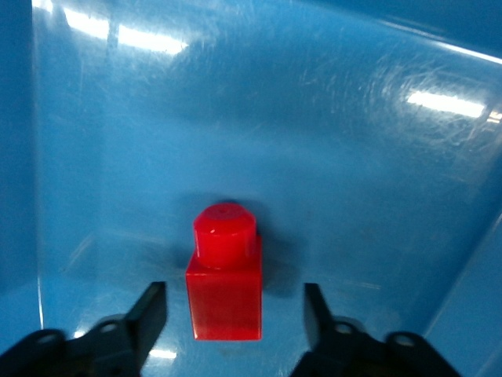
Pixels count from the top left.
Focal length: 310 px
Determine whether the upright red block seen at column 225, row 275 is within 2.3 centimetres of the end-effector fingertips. no
